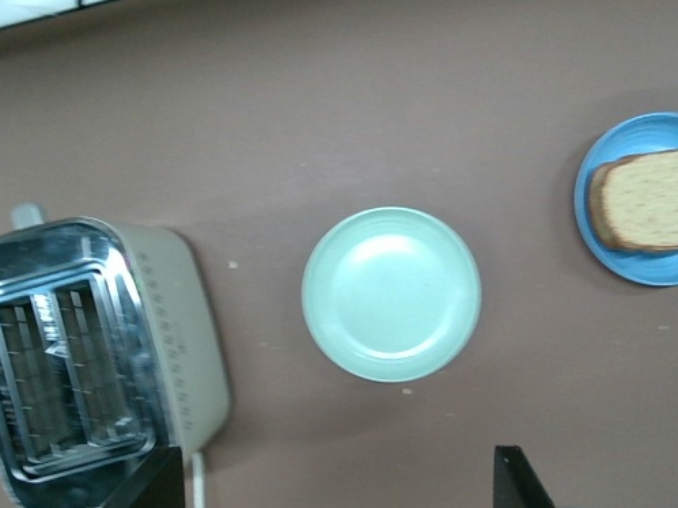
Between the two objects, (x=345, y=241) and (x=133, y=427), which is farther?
(x=345, y=241)

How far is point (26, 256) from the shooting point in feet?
1.482

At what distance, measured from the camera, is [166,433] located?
448mm

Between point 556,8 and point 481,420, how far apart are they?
0.495m

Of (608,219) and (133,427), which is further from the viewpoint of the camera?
(608,219)

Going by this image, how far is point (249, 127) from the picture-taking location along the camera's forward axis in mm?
629

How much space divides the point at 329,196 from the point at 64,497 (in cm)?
38.8

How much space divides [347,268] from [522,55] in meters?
0.326

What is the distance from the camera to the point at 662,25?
1.961 ft

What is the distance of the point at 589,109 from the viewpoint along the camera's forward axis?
603mm

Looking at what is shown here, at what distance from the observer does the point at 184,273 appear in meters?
0.571

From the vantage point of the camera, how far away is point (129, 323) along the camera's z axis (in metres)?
0.447

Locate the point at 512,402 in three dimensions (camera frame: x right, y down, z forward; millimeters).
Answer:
(205, 175, 605)

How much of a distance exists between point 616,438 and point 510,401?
0.439 feet

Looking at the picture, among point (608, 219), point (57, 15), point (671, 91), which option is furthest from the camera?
point (57, 15)

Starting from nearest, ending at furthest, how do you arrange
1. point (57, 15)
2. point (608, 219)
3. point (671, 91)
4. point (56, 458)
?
point (56, 458) < point (608, 219) < point (671, 91) < point (57, 15)

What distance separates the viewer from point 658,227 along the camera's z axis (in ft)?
1.780

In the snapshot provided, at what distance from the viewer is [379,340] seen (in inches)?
23.92

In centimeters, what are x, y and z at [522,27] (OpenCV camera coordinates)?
(21.7, -26.8, 60.9)

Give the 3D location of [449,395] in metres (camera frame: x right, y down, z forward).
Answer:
(0.130, 0.167, 0.610)

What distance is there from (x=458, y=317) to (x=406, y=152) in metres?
0.201

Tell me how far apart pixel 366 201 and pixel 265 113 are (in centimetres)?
15.8

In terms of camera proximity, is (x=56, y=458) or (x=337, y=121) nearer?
(x=56, y=458)
